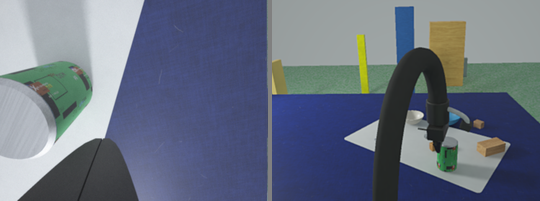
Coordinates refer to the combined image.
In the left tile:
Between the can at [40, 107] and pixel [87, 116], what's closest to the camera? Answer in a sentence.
The closer one is the can at [40, 107].
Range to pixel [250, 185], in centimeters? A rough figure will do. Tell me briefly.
Somewhere near 28 cm.
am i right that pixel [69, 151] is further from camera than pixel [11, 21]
Yes
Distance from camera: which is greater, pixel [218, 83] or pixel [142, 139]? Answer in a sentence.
That would be pixel [142, 139].
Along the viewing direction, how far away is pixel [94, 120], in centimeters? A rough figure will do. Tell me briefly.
Somewhere near 25 cm.
